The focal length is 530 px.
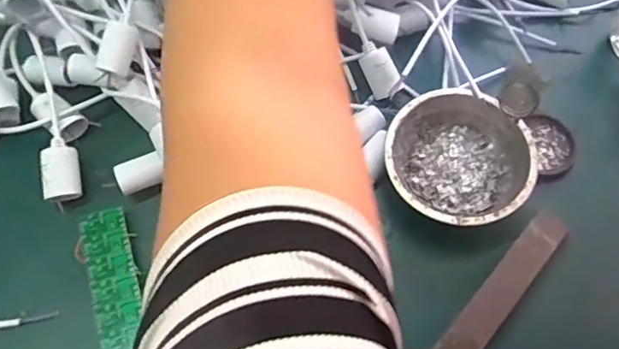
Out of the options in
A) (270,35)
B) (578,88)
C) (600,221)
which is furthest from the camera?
(578,88)

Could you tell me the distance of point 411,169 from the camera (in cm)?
46.5

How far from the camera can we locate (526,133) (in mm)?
438

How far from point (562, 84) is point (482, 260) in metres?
0.197

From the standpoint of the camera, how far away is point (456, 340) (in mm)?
392

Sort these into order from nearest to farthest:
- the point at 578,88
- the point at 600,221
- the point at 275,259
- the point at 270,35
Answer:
the point at 275,259 → the point at 270,35 → the point at 600,221 → the point at 578,88

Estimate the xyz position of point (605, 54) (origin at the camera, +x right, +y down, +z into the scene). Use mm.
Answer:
(302, -122, 507)

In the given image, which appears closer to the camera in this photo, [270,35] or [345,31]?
[270,35]

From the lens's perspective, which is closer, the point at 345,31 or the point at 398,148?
the point at 398,148

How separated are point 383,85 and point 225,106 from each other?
0.950 ft

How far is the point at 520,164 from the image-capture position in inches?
17.55

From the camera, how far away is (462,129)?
480 mm

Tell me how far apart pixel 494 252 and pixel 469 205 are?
5.1 cm

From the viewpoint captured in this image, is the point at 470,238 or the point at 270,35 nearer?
the point at 270,35

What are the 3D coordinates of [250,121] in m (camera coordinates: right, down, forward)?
(-0.024, -0.022, 0.223)

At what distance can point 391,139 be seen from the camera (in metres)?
0.452

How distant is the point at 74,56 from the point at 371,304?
1.417 ft

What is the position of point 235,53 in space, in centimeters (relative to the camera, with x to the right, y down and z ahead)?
(-3.0, -5.1, 22.7)

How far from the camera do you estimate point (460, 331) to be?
1.293 ft

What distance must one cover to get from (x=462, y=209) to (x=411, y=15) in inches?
7.75

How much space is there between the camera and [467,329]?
0.394 m

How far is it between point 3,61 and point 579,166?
550mm

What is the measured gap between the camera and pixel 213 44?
8.91 inches
